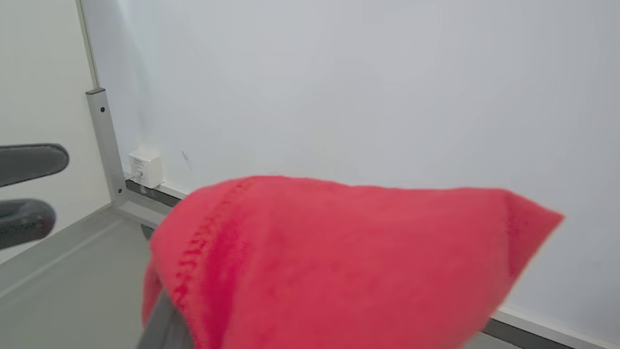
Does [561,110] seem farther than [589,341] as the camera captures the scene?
No

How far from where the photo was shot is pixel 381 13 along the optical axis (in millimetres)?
628

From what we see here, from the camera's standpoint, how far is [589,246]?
0.630 metres

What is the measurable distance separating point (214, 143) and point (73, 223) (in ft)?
1.283

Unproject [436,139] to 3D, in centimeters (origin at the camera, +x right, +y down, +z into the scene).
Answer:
(19.7, -5.6, 66.8)

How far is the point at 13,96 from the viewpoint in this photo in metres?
0.645

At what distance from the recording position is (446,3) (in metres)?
0.587

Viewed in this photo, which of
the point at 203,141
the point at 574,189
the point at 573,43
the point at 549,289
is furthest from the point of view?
the point at 203,141

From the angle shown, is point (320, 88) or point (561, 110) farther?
point (320, 88)

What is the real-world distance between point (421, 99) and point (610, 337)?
0.475m

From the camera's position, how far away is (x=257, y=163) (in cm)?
86.3

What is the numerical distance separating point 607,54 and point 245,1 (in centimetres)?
54.4

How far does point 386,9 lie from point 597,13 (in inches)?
10.06

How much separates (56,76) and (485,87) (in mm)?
779

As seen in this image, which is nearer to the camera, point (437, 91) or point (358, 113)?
point (437, 91)

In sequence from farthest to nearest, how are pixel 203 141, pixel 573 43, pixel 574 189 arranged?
pixel 203 141, pixel 574 189, pixel 573 43

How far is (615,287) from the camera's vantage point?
635 millimetres

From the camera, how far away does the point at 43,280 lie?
2.548ft

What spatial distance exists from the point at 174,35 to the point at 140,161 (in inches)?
14.05

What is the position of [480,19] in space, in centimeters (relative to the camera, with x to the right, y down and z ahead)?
(22.7, -21.0, 57.7)

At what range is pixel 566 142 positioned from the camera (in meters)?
0.590

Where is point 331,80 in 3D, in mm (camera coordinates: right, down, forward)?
(34, -167, 708)

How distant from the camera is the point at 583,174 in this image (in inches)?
23.49
